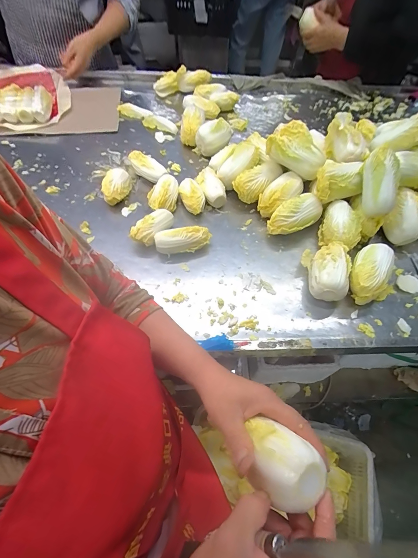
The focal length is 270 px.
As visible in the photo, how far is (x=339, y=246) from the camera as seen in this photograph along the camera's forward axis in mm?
589

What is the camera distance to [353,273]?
0.559 m

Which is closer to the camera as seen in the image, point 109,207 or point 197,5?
point 109,207

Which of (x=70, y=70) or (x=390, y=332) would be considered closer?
(x=390, y=332)

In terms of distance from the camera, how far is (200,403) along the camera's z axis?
877 mm

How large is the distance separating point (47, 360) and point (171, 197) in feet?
1.914

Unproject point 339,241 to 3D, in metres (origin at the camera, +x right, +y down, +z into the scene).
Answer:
(0.291, -0.067, 0.607)

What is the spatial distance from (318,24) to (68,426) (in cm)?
131.0

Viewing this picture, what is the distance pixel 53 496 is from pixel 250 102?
1.221m

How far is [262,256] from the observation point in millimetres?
654

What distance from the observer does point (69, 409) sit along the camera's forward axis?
0.169m

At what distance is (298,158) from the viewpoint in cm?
71.0

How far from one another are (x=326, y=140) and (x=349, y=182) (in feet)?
0.698

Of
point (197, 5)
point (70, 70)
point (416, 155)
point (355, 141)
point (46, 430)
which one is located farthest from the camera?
point (197, 5)

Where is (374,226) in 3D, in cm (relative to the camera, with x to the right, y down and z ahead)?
(38.2, -10.3, 63.2)

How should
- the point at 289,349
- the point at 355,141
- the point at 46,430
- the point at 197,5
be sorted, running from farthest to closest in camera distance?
the point at 197,5
the point at 355,141
the point at 289,349
the point at 46,430

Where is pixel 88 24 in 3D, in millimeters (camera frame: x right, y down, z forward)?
(-374, -772, 1067)

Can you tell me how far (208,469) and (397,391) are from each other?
34.62 inches

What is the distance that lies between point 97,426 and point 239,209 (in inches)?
25.90

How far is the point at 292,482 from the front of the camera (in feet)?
0.583

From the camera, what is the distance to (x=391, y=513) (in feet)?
2.819

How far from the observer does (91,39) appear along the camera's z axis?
110.1 centimetres

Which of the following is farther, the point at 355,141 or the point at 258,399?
the point at 355,141
